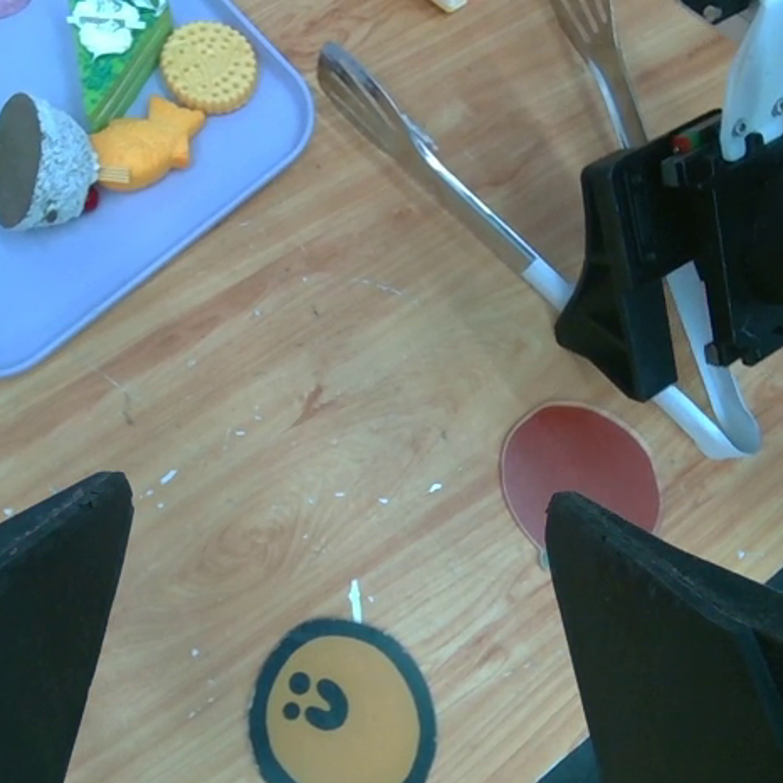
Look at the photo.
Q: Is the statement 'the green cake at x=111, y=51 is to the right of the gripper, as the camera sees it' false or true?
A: false
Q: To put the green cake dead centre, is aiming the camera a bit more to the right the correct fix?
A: no
